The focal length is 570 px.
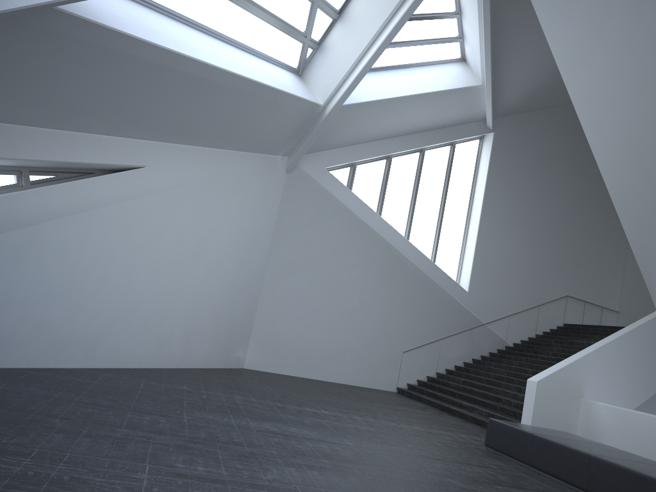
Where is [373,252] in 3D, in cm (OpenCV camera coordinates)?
(140, 19, 1760)

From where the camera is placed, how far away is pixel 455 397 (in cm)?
1582

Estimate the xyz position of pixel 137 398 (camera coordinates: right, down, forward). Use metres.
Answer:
(-2.56, 2.05, 7.62)

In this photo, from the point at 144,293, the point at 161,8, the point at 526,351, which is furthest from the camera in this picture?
the point at 526,351

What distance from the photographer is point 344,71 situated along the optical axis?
1374cm

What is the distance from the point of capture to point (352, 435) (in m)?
8.21

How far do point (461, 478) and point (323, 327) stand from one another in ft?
33.0

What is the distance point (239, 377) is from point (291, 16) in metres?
8.02

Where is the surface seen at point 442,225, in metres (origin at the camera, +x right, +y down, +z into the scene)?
(4.00, -0.71, 19.87)

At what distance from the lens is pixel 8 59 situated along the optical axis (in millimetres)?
6847

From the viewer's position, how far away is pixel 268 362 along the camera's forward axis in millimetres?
15716

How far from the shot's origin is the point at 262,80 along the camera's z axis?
11.6 m

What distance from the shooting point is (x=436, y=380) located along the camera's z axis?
17.8m

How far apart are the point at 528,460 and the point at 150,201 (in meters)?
7.59

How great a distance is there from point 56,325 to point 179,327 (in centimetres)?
349

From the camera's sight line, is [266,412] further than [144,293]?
No

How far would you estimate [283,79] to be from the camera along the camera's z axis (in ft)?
42.7

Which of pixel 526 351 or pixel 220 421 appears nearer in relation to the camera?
pixel 220 421

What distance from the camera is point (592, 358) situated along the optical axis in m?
12.9

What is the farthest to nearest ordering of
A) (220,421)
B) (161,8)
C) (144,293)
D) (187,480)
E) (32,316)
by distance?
1. (144,293)
2. (161,8)
3. (32,316)
4. (220,421)
5. (187,480)

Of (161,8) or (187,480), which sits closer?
(187,480)

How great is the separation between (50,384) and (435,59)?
1417cm

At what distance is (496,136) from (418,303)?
6.96 m
